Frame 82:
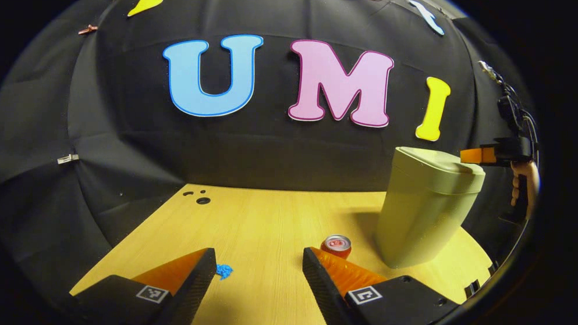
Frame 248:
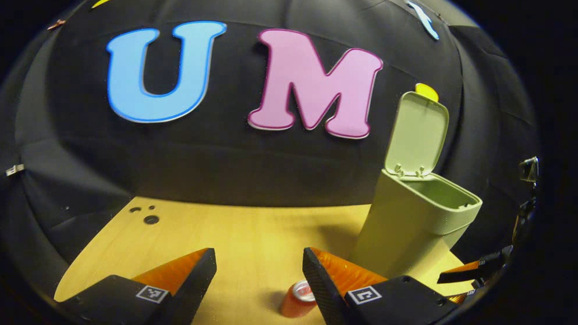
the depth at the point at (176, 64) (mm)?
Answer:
It's roughly 330 mm from the lens.
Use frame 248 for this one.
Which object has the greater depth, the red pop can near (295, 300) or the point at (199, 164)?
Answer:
The point at (199, 164) is the farther one.
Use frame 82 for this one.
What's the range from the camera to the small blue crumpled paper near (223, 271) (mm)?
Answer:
About 312 mm from the camera.
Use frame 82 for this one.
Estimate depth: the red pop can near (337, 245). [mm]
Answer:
It's about 314 mm away.
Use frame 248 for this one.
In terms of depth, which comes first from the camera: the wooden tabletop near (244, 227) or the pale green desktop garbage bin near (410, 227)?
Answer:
The nearer one is the pale green desktop garbage bin.
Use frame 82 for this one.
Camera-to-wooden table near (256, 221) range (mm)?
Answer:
The wooden table near (256, 221) sits about 524 mm away.
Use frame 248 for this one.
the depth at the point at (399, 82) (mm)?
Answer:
I'd say 487 mm.
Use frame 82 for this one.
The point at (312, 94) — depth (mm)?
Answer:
542 mm, roughly.
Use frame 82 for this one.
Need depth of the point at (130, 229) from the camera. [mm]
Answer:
Maybe 526 mm.
